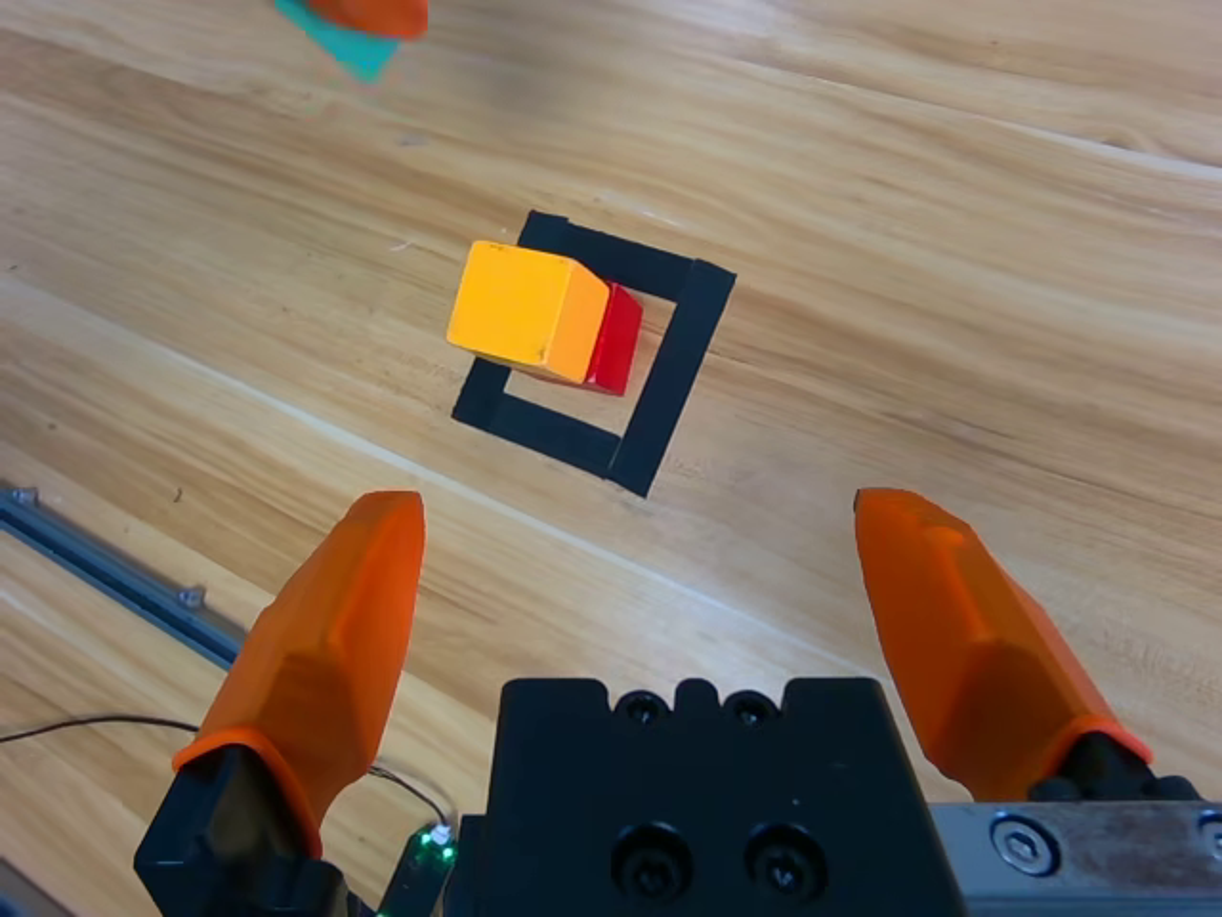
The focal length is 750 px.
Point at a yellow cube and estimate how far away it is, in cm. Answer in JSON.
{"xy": [527, 306], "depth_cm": 25.5}
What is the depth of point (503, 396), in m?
0.344
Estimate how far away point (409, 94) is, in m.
0.368
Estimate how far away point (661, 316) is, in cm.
32.3
